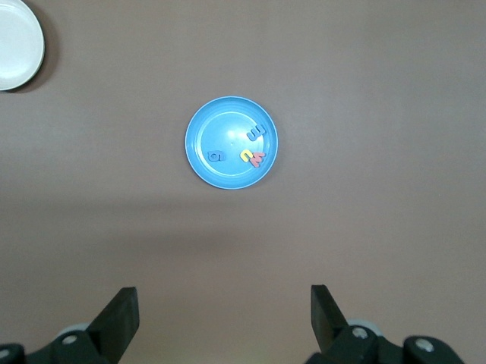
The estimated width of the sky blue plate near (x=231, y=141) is 19.9 centimeters.
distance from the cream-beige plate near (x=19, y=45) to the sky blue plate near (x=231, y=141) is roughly 49.1 centimeters
